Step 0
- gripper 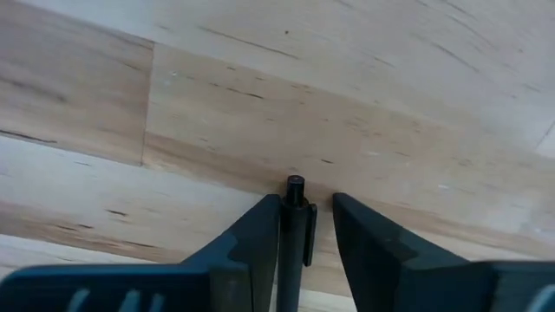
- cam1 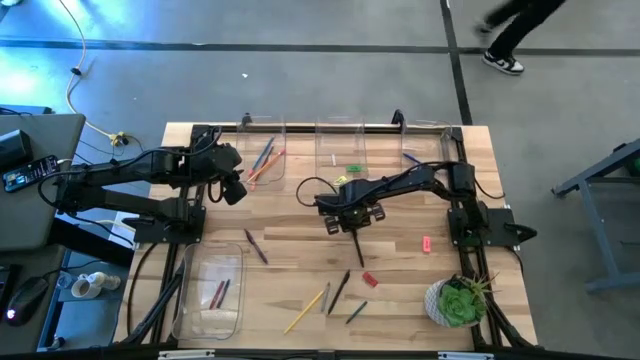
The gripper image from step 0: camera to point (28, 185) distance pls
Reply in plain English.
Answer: The camera is 0.090 metres from point (28, 185).
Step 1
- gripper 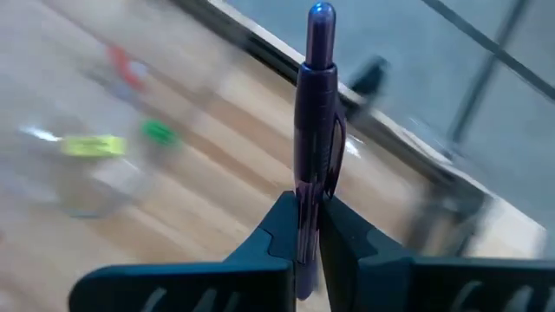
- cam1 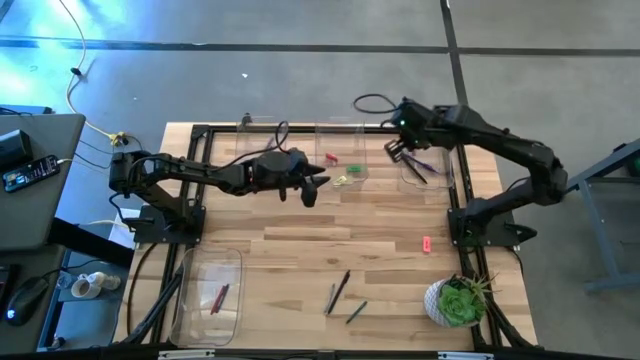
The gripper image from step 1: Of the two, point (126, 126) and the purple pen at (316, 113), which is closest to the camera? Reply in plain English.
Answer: The purple pen at (316, 113) is closest.
